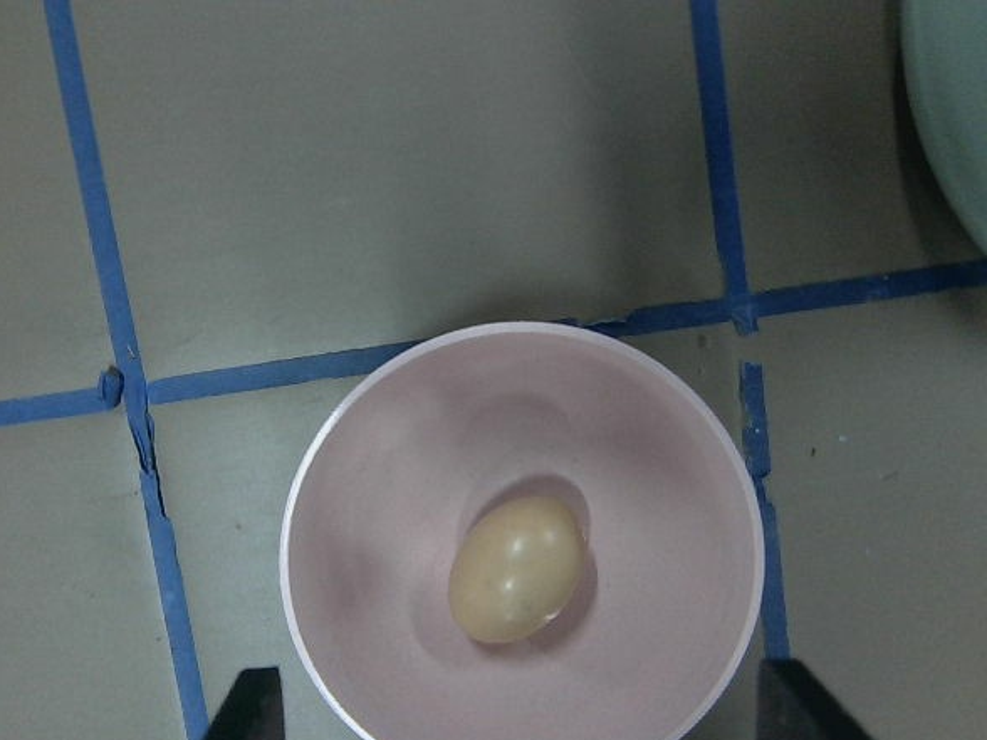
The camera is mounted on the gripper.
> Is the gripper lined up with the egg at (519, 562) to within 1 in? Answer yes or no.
yes
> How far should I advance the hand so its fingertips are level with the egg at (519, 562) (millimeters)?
about 109 mm
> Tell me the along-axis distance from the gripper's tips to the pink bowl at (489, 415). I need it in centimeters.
about 13.7 cm
